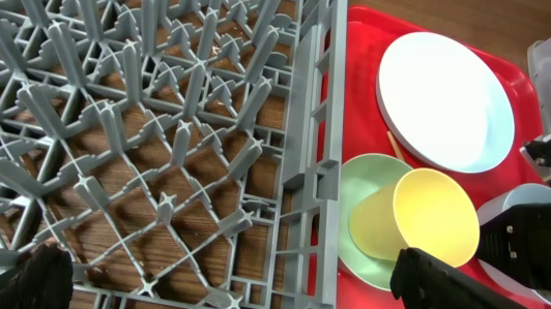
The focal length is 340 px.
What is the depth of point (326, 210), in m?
0.226
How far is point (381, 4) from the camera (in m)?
0.458
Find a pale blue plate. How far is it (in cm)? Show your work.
Pixel: (442, 100)
Edges: (387, 48), (502, 162)
Span in pixels = sqrt((502 - 387)**2 + (162 - 48)**2) = 162 px
Real span ~ 18.6 cm
Distance from the camera = focal length * real span / span in pixels = 340 * 18.6 / 162 = 39.0 cm
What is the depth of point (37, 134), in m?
0.290
